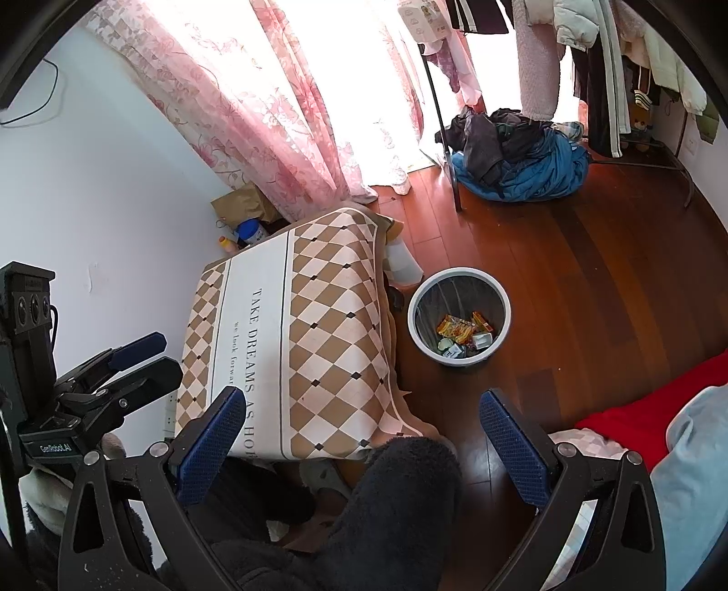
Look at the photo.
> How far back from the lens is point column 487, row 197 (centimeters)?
98.0
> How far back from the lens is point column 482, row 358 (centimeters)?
56.4
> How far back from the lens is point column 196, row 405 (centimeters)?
60.4
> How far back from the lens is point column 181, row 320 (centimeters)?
104.5
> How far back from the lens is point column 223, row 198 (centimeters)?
128.3
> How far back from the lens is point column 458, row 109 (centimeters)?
95.7
